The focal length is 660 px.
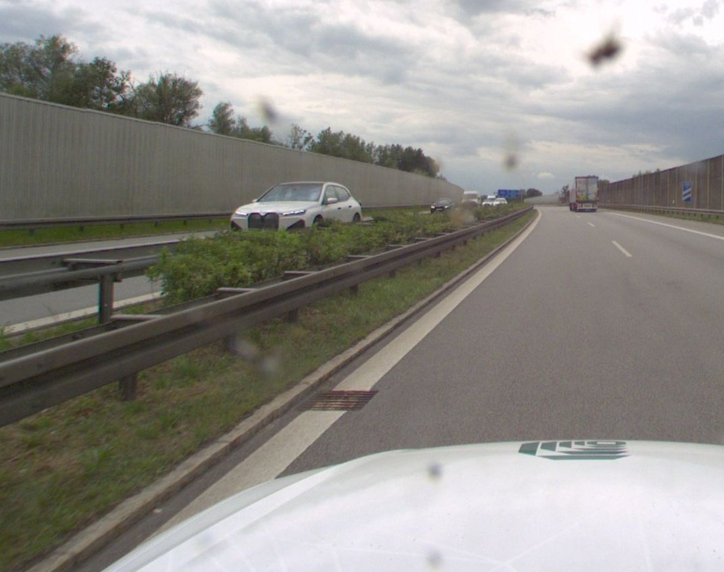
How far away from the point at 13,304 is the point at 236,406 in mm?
1628

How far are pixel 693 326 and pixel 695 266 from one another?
6.71 m

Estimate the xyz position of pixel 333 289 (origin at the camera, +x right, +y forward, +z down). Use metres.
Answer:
(-0.22, 7.79, 0.02)

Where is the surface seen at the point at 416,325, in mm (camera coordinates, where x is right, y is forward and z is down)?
(721, 8250, 474)

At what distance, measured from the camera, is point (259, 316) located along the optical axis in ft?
20.0

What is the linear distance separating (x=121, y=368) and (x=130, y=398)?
76 cm

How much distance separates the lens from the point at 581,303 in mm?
8971

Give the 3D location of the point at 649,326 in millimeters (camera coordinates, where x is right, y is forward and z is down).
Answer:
(3252, 7061, 526)

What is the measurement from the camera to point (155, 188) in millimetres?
31431

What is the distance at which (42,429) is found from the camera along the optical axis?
15.2 feet

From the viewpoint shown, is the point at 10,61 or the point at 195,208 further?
the point at 10,61

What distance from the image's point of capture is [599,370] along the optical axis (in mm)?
5469

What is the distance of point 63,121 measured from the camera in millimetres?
26212

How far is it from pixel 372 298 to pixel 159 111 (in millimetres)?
85759

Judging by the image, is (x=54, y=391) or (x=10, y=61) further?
(x=10, y=61)

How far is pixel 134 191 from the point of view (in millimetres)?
30220

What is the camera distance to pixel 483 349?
22.2ft

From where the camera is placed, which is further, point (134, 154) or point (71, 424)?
point (134, 154)

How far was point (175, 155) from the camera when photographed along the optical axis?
3258 centimetres

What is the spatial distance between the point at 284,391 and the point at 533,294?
18.6 feet

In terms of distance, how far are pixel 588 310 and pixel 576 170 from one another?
2527 inches

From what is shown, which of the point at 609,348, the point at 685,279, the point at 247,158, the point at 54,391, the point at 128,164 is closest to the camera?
the point at 54,391

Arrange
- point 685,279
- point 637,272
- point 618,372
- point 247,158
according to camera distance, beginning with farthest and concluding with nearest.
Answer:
point 247,158
point 637,272
point 685,279
point 618,372
